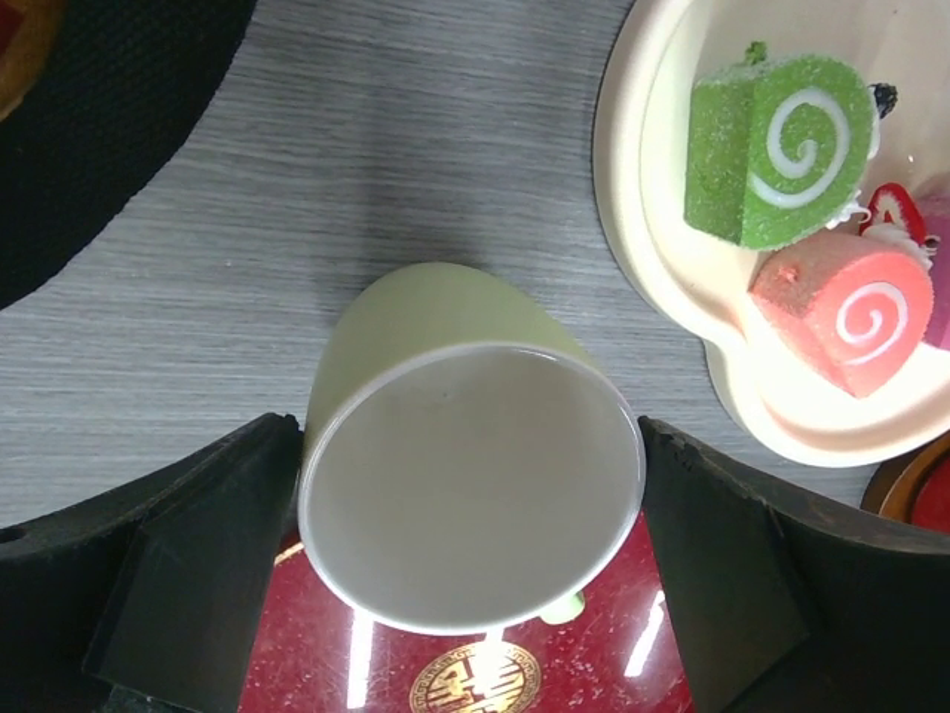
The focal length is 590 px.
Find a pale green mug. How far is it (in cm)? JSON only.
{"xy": [472, 490], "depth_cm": 16.2}
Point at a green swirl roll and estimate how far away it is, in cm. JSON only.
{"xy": [772, 141], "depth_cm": 17.9}
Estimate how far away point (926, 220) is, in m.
0.222
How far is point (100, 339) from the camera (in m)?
0.200
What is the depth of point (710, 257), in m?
0.227
